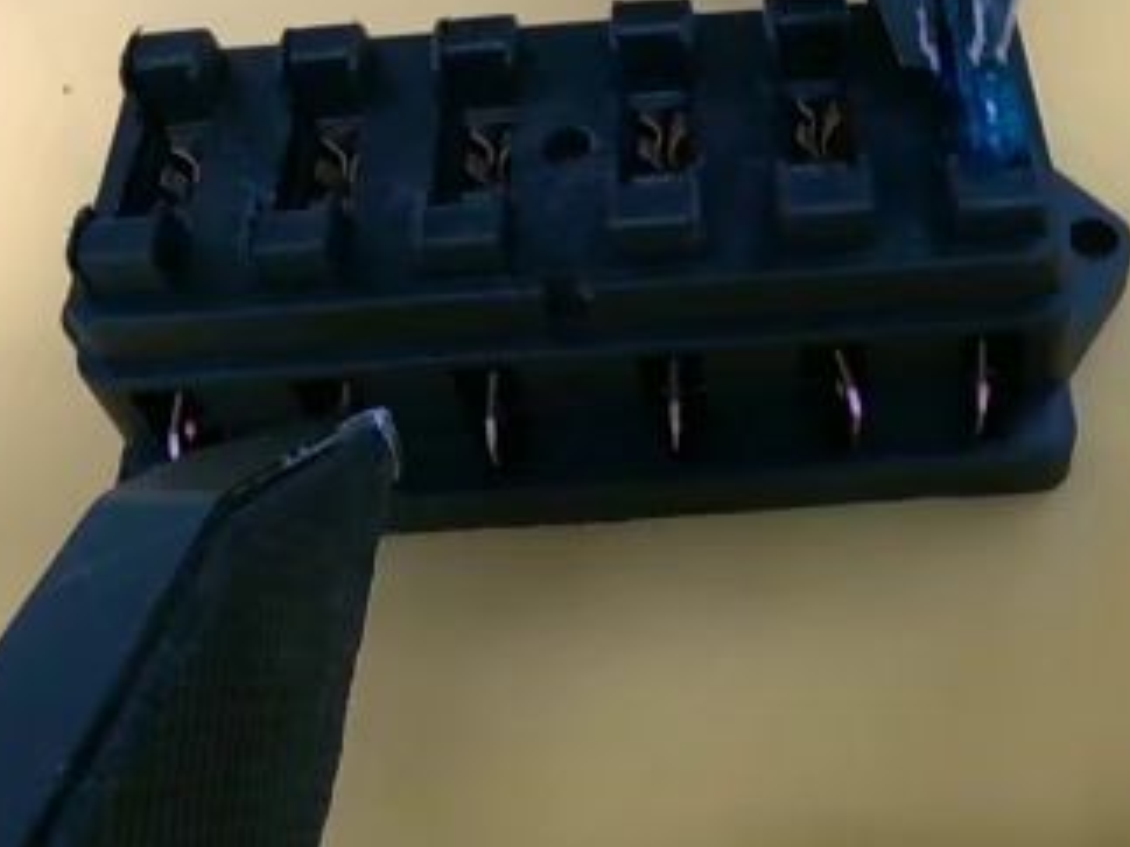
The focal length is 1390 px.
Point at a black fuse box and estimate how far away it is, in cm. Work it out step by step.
Location: (659, 260)
Edges: (72, 296), (1123, 226)
Apparent size = √((1123 - 72)² + (296 - 226)²) = 1053 px
True size ≈ 10.1 cm
Distance from the camera = focal length × true size / apparent size = 1390 × 10.1 / 1053 = 13.3 cm
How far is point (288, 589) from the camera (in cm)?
8.1
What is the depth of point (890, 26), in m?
0.124
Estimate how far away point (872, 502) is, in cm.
13.4
